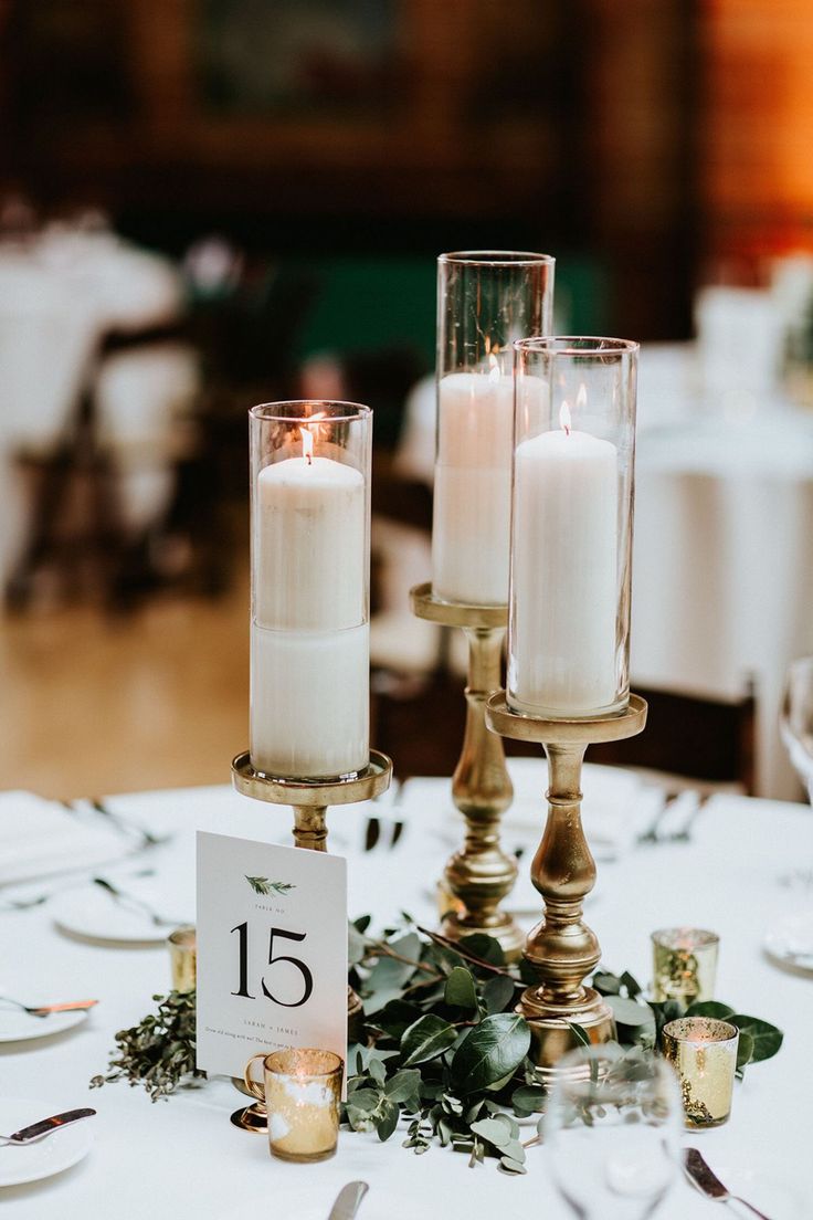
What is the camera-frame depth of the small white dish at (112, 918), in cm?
227.0
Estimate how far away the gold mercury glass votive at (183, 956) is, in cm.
211.5
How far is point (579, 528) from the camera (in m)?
1.92
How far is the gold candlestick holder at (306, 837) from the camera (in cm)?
194.4
